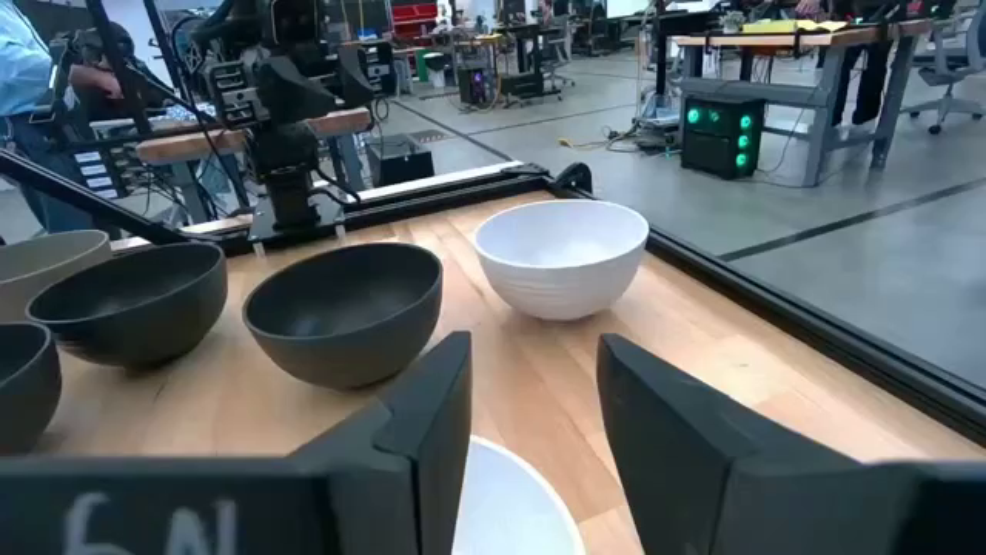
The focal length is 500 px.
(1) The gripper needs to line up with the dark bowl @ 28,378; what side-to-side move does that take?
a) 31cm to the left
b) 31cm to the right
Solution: a)
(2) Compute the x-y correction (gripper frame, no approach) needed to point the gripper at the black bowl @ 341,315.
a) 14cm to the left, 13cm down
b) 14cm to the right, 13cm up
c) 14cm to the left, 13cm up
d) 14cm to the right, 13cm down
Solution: a)
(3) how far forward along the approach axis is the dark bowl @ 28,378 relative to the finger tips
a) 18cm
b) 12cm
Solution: a)
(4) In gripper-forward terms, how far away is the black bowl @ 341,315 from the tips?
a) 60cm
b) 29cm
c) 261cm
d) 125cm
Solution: b)
